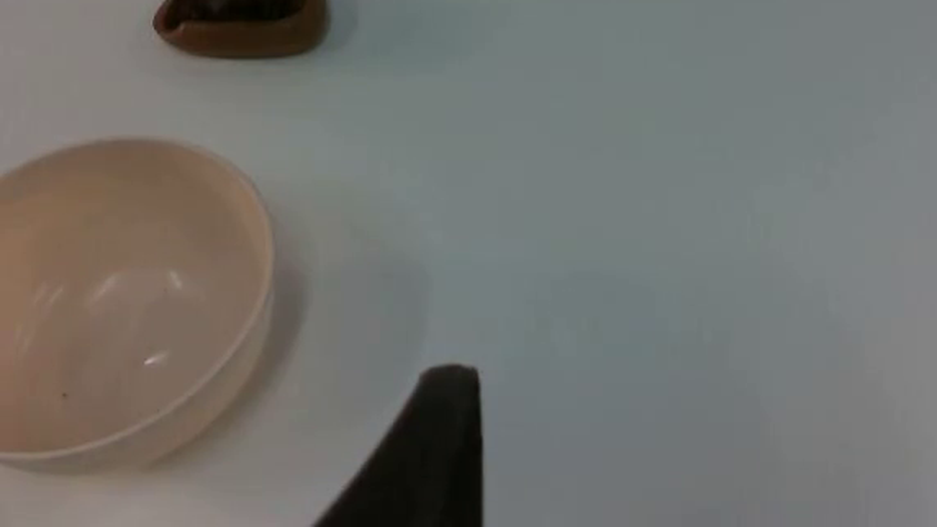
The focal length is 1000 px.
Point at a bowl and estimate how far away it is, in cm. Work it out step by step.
Position in the image: (123, 298)
Edges: (137, 139), (137, 463)
Size in pixels = 463 − 139 = 324 px
True size ≈ 13.8 cm
Depth = focal length × true size ÷ size in pixels = 1000 × 13.8 ÷ 324 = 42.6 cm
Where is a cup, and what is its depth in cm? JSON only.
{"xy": [243, 5], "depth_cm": 56.8}
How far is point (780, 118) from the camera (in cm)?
51.9
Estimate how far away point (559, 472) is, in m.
0.400
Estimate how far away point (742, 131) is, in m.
0.514
